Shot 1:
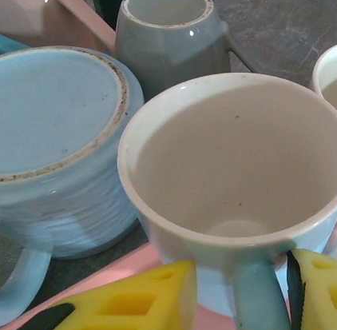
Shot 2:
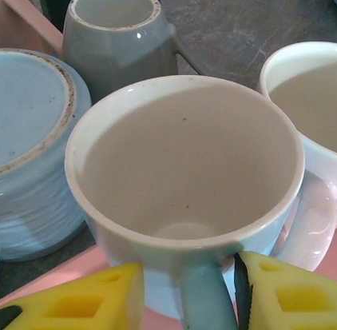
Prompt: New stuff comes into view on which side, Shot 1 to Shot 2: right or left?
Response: right

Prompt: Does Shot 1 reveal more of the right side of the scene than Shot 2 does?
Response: no

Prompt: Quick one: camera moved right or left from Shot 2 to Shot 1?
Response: left

